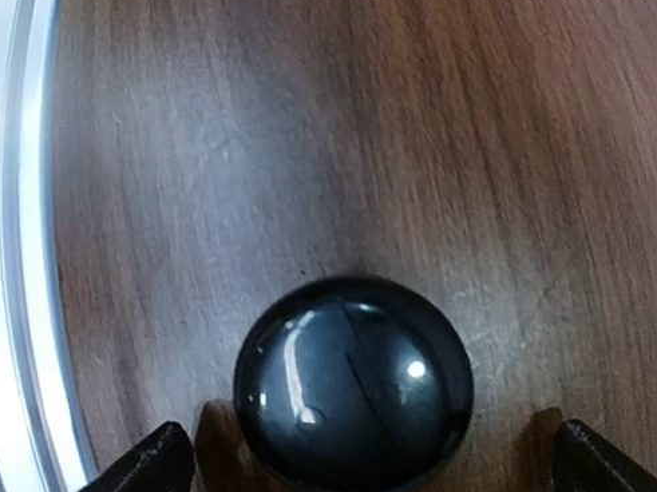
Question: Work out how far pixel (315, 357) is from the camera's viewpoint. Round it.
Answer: Roughly 9 centimetres.

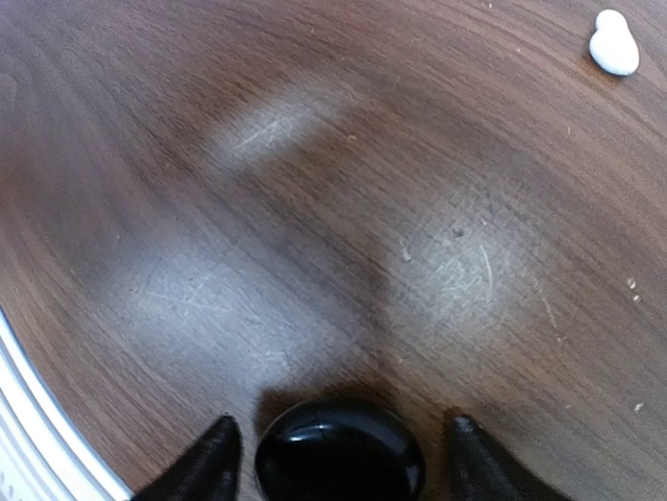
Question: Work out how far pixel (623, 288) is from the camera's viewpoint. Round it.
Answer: Roughly 9 centimetres.

